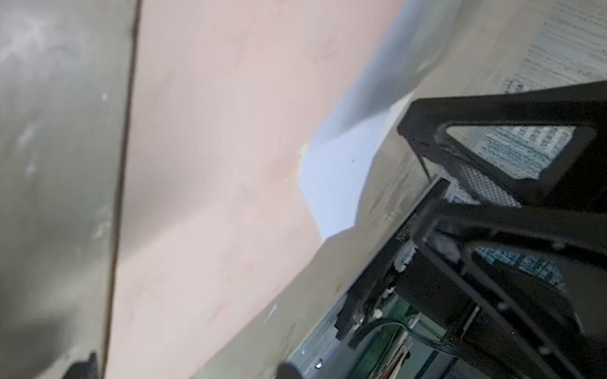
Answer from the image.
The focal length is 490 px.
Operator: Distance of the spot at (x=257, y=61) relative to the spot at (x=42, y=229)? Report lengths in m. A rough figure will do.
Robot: roughly 0.05 m
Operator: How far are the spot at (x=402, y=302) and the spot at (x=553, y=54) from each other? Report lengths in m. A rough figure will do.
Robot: roughly 0.35 m
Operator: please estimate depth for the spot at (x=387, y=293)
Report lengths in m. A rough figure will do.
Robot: 0.52 m.
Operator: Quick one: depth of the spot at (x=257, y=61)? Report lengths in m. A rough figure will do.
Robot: 0.10 m from the camera.
